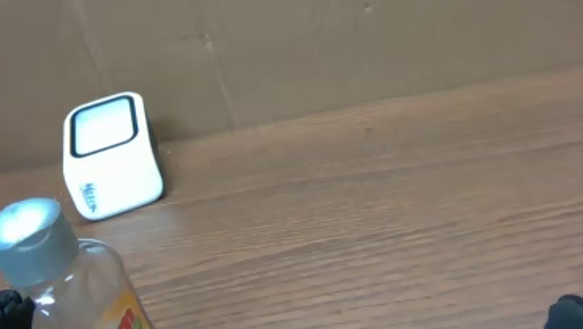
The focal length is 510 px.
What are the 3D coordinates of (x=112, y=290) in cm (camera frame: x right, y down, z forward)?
(-7.9, 5.5, 23.1)

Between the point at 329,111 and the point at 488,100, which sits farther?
the point at 329,111

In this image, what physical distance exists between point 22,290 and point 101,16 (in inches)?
18.29

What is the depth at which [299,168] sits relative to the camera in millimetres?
528

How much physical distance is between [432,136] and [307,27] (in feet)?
0.634

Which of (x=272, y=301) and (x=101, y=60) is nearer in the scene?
(x=272, y=301)

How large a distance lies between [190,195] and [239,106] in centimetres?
15.8

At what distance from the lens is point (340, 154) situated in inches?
20.90

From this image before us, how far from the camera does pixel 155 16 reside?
0.596m

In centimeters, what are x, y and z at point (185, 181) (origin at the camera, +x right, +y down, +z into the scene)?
(-11.5, 1.7, 56.6)

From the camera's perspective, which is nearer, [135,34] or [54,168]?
[135,34]

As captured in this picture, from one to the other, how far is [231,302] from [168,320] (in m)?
0.048

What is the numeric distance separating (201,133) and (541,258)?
446mm

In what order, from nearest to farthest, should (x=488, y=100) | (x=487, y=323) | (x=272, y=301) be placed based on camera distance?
(x=487, y=323), (x=272, y=301), (x=488, y=100)

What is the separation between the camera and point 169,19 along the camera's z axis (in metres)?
0.597

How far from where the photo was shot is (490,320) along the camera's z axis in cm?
31.0

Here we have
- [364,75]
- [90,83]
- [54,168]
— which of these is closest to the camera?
[364,75]

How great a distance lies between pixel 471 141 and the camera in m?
0.489

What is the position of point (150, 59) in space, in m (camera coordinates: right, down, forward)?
(-0.172, -0.129, 0.625)

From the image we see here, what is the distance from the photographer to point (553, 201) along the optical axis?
0.386 m

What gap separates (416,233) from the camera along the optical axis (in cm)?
39.5

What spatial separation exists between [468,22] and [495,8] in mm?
32

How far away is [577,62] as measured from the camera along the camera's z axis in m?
0.576
